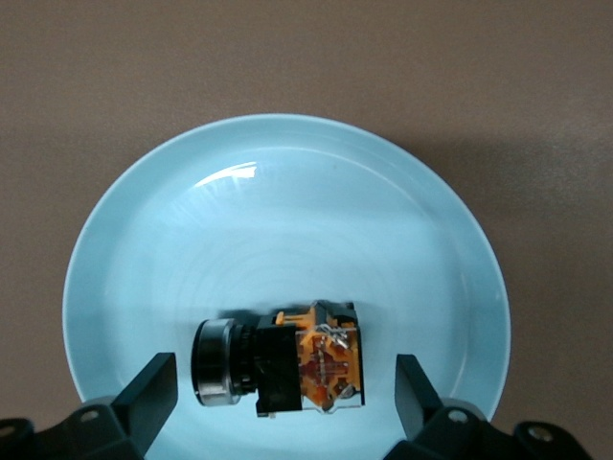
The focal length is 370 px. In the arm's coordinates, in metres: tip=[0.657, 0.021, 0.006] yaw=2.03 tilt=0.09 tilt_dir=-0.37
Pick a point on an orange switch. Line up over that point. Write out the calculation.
Orange switch: pixel (292, 362)
Spot straight below the gripper: (286, 374)
Offset right in the image ≈ 0.006 m
Offset up in the image ≈ 0.016 m
Image right, in the arm's axes = (cos(yaw), sin(yaw)) = (cos(2.03), sin(2.03)) = (-0.443, 0.896)
Image up, in the arm's axes = (-sin(yaw), cos(yaw)) = (-0.896, -0.443)
Move = offset right × image right + offset up × image up = 0.006 × (-0.443, 0.896) + 0.016 × (-0.896, -0.443) = (-0.017, -0.002) m
Target = tip + move = (0.657, 0.021) + (-0.017, -0.002) = (0.640, 0.019) m
Distance to move = √((-0.017)² + (-0.002)²) = 0.017 m
Lined up before the move (within 0.02 m)? 0.017 < 0.02, so yes
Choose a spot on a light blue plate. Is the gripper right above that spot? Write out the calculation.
Light blue plate: pixel (286, 192)
Spot straight below the gripper: (286, 374)
Offset right in the image ≈ 0.002 m
Offset up in the image ≈ 0.081 m
Image right, in the arm's axes = (cos(yaw), sin(yaw)) = (cos(2.03), sin(2.03)) = (-0.443, 0.896)
Image up, in the arm's axes = (-sin(yaw), cos(yaw)) = (-0.896, -0.443)
Move = offset right × image right + offset up × image up = 0.002 × (-0.443, 0.896) + 0.081 × (-0.896, -0.443) = (-0.073, -0.034) m
Target = tip + move = (0.657, 0.021) + (-0.073, -0.034) = (0.584, -0.013) m
Distance to move = √((-0.073)² + (-0.034)²) = 0.081 m
Lined up (within 0.02 m)? 0.081 ≥ 0.02, so no
